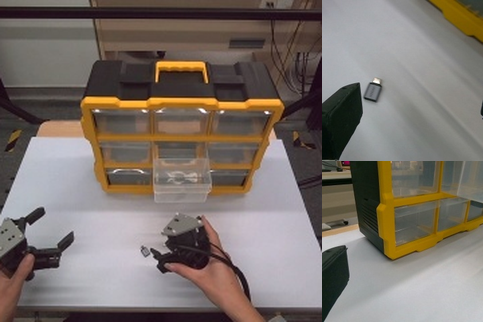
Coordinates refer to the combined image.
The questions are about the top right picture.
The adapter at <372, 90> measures 1.5 cm across.
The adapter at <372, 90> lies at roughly 15.4 cm from the camera.
